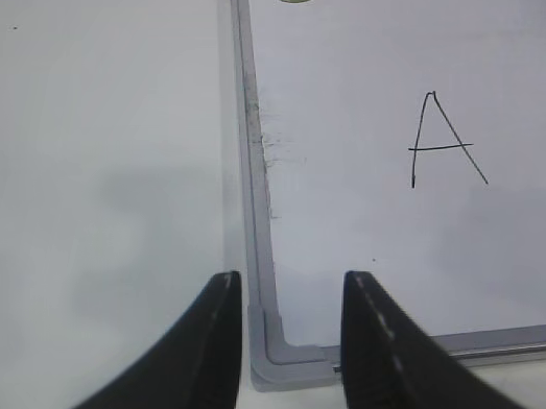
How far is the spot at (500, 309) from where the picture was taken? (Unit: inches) approximately 12.3 in
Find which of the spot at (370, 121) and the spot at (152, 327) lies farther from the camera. the spot at (370, 121)
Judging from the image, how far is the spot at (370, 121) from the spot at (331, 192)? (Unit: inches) approximately 3.1 in
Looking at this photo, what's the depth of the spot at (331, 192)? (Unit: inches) approximately 14.5 in
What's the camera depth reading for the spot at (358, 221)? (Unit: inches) approximately 13.9 in
